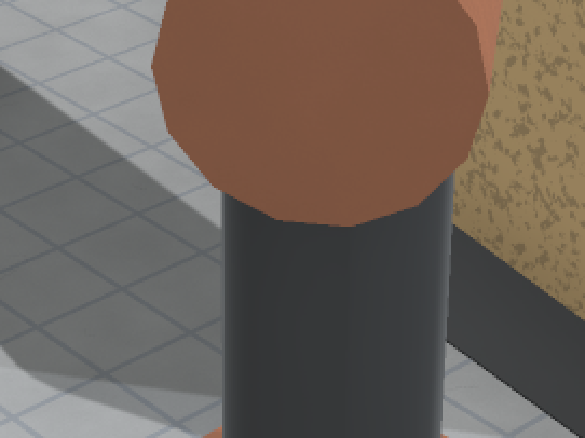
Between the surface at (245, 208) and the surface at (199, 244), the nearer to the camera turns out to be the surface at (245, 208).
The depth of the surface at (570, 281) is 77.4 centimeters.
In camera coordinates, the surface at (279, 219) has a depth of 53.1 centimeters.
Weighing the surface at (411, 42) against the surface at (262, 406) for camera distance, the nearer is the surface at (411, 42).
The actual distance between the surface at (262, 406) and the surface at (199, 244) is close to 24.1 centimeters.
